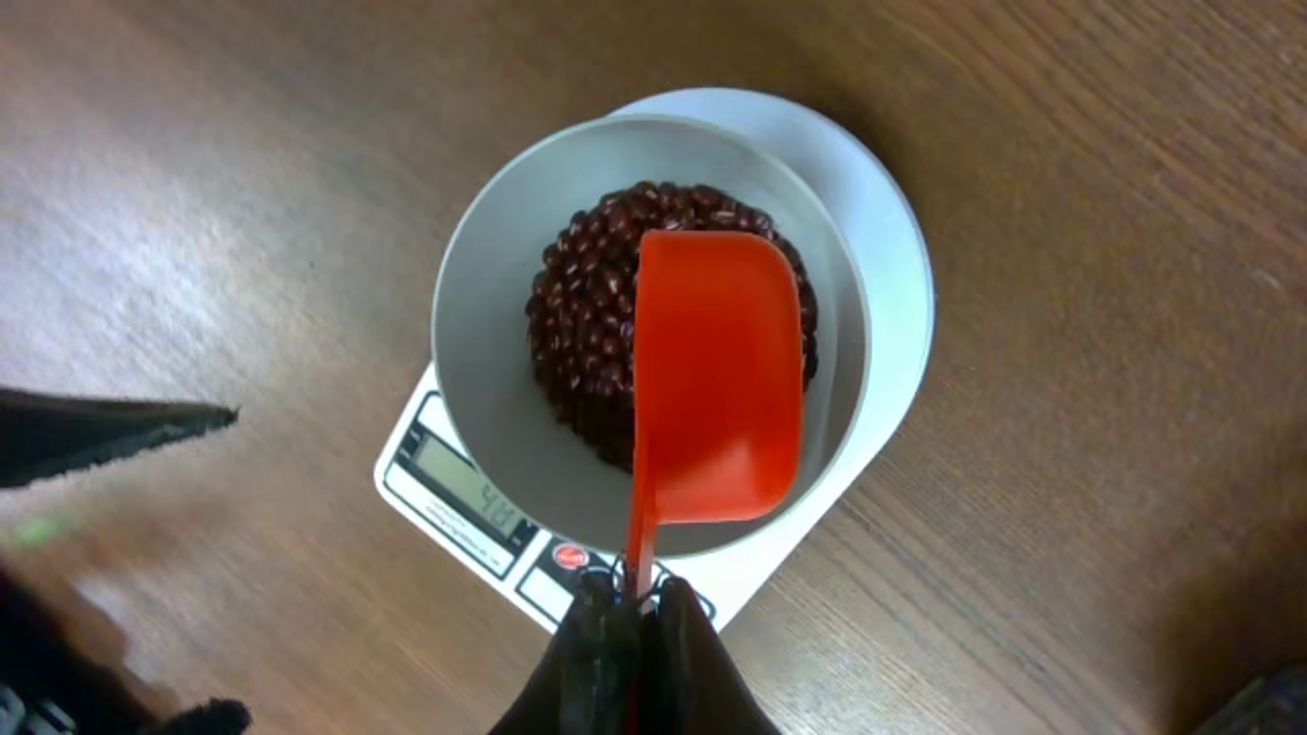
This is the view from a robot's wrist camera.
| the orange scoop width estimate | 2.9 cm |
| the orange scoop measured length | 5.2 cm |
| farther target (the scale, the orange scoop) | The scale |
